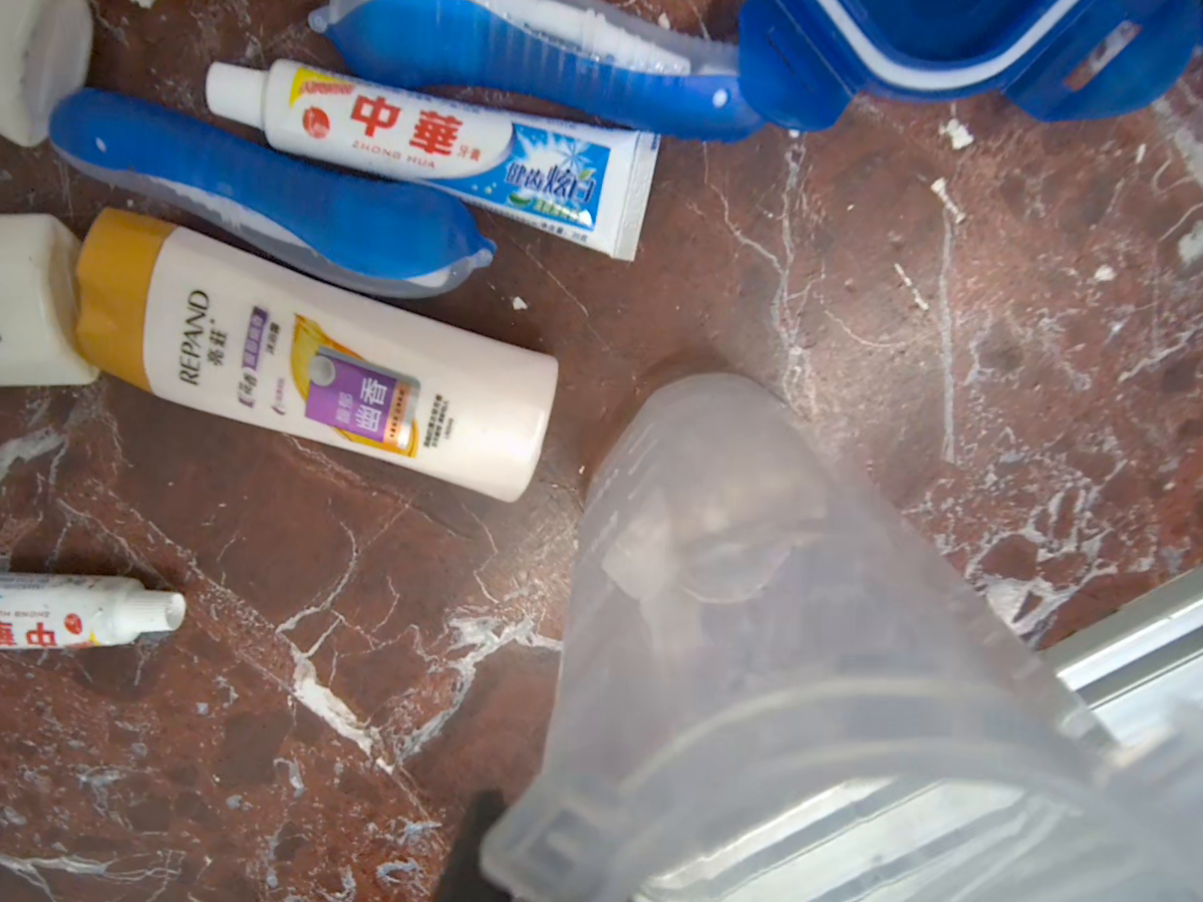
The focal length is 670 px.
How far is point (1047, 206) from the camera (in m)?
0.175
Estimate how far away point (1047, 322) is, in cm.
18.3
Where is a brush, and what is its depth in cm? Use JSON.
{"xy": [261, 196], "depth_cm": 16.4}
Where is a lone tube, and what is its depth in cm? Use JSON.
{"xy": [15, 620], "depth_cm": 20.3}
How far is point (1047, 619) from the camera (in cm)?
21.1
